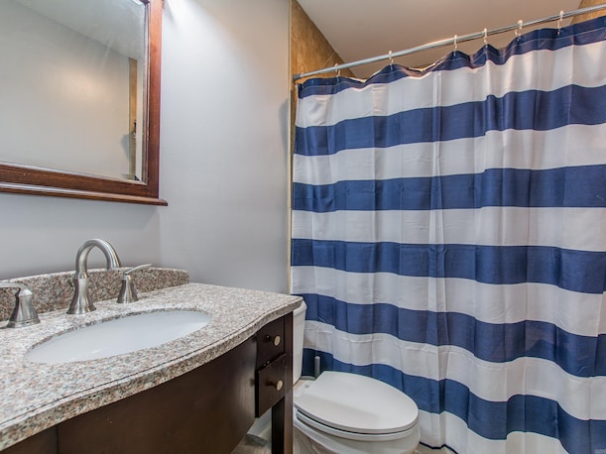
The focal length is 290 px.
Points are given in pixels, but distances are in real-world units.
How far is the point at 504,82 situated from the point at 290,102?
100 cm

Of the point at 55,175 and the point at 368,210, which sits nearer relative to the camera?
the point at 55,175

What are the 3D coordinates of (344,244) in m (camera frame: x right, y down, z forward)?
(0.21, 0.09, 1.47)

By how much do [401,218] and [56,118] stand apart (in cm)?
126

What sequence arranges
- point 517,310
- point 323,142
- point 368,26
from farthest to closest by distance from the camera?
point 368,26, point 323,142, point 517,310

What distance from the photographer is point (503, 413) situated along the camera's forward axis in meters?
1.14

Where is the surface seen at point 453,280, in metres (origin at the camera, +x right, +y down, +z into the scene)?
(0.65, 0.23, 1.27)

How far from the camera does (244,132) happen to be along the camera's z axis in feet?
4.33

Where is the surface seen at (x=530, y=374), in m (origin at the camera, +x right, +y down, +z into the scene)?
(0.91, 0.59, 1.17)

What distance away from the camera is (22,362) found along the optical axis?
1.43 feet

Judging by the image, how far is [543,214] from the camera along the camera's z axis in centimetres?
114

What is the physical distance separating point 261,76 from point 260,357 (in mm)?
1287

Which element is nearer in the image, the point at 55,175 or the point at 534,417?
the point at 55,175

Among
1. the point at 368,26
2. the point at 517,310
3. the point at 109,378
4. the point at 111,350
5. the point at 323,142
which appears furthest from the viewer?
the point at 368,26

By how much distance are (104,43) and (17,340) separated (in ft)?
2.62

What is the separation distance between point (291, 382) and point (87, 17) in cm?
115

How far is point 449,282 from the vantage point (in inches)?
50.2

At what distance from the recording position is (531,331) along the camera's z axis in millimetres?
1165

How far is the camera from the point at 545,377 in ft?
3.79

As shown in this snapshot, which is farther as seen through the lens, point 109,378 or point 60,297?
point 60,297

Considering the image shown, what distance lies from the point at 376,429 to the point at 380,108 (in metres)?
1.32

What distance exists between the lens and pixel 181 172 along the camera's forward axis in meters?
1.03

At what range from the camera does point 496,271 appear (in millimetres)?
1147
